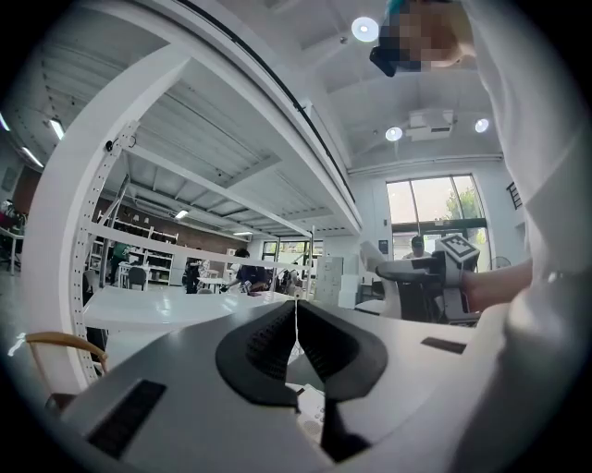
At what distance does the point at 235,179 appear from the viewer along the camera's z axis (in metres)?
2.256

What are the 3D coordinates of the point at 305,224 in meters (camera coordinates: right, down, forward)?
(0.377, -0.335, 4.827)

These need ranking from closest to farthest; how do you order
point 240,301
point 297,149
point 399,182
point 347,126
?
point 240,301 < point 297,149 < point 347,126 < point 399,182

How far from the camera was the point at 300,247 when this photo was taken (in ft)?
18.529

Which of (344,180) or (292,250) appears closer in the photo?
(344,180)

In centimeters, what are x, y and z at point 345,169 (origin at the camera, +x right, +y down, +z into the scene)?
(187.1, -241.3, 473.8)

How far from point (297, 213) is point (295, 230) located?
7.681 ft

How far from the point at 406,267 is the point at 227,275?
21.010ft

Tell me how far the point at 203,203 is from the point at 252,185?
1669mm

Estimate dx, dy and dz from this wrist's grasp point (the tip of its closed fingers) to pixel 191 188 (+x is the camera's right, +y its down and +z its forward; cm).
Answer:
(-72.6, -37.3, 71.4)

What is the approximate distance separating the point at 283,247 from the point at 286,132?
5005 millimetres

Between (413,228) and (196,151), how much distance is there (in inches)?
232.74

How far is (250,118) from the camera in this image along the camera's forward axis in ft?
3.347

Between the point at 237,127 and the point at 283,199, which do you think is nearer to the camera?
the point at 237,127

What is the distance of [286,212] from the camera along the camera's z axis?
385.7 centimetres

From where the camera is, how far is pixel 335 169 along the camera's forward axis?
216.8cm

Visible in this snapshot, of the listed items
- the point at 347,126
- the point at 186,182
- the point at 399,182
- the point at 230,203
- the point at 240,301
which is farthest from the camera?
the point at 399,182

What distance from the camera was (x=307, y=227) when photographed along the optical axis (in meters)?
5.166

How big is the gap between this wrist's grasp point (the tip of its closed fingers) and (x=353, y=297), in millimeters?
4376

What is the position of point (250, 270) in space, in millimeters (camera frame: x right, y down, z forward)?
(-682, 548, 2050)

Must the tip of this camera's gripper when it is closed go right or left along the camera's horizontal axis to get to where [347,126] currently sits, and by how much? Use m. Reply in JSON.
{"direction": "right", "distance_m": 1.704}

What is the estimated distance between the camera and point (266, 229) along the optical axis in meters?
1.779

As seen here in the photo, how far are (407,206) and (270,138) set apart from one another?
4.978 metres

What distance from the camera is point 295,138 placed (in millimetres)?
1410

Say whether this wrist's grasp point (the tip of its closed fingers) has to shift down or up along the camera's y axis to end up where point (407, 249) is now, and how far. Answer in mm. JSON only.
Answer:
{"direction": "down", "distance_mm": 443}

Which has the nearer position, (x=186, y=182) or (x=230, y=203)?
(x=186, y=182)

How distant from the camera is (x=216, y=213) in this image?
134.5 centimetres
